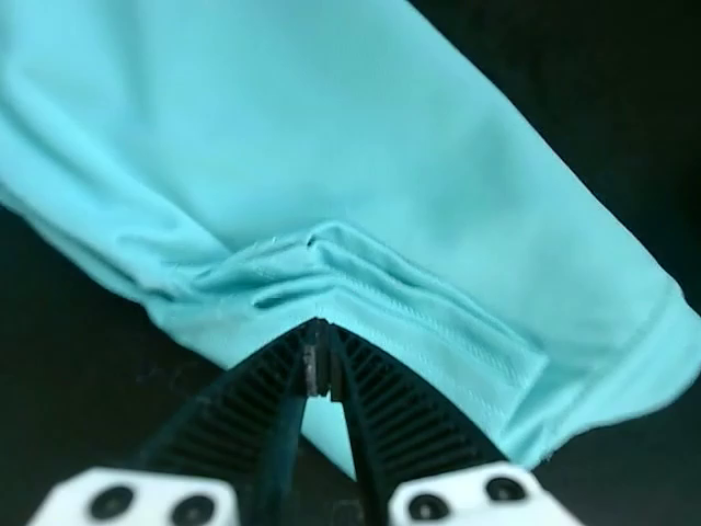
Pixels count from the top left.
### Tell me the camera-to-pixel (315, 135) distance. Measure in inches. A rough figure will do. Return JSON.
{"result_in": 7}

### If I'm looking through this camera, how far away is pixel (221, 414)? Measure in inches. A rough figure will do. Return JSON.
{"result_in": 4}

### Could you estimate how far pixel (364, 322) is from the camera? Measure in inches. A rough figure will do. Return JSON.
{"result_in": 7}

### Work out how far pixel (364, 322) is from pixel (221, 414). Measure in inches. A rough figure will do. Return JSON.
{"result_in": 3}

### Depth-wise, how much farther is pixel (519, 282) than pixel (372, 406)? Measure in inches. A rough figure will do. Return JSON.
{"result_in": 3}

